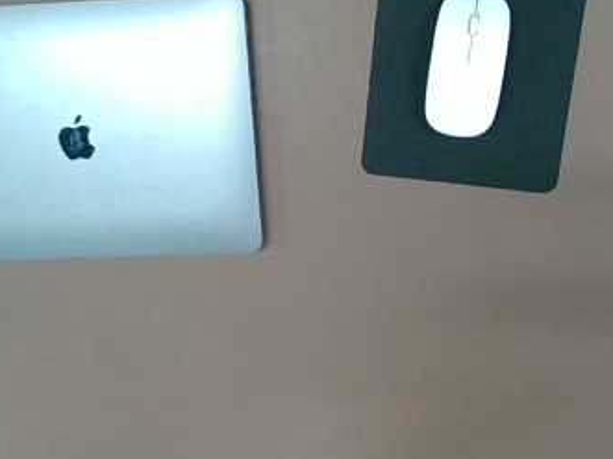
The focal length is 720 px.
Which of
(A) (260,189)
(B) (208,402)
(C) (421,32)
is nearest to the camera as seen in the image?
(C) (421,32)

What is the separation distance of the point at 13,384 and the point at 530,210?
49.4 cm

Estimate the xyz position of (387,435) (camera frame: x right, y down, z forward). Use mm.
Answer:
(75, 189, 647)

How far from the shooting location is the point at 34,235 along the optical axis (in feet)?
2.132

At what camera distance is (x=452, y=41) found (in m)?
0.553

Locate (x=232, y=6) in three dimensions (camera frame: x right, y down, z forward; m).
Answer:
(-0.058, -0.178, 0.588)

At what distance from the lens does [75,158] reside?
24.77 inches

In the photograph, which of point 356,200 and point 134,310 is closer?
point 356,200

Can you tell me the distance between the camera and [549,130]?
579mm

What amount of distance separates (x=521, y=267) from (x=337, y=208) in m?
0.165

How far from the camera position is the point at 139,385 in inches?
26.28

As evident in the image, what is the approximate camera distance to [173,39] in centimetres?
59.8

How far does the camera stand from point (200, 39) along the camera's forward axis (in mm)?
595

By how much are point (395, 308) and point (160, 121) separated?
0.254 m

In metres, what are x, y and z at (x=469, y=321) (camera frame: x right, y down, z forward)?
(0.143, 0.081, 0.618)

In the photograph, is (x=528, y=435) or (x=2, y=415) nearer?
(x=528, y=435)

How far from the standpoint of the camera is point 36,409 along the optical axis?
68.5cm

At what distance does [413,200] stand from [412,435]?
21.6 cm

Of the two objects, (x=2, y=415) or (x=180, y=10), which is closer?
(x=180, y=10)

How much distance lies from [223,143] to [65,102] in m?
0.136

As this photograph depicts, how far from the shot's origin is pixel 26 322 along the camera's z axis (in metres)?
0.670

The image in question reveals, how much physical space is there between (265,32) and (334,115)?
0.087 m

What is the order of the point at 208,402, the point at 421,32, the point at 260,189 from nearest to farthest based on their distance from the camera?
the point at 421,32 → the point at 260,189 → the point at 208,402
